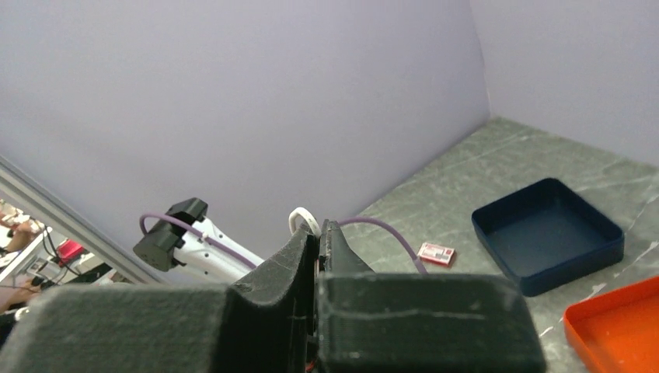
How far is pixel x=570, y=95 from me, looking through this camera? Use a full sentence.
As far as I can tell, pixel x=570, y=95 is 73 centimetres from the camera.

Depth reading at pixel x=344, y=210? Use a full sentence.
Pixel x=344, y=210 appears at a camera distance of 94 centimetres.

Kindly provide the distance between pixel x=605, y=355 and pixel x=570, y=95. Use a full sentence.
Going straight from pixel x=605, y=355 to pixel x=570, y=95 covers 53 centimetres.

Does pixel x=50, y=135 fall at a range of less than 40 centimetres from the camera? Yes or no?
No

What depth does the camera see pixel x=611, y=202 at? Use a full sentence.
The distance from the camera to pixel x=611, y=202 comes out to 63 centimetres.

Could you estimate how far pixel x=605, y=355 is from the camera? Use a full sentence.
Seen from the camera, pixel x=605, y=355 lies at a depth of 47 centimetres.

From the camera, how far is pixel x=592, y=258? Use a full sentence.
In this image, the depth of pixel x=592, y=258 is roughly 54 centimetres.

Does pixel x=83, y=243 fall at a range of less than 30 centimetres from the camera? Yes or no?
No

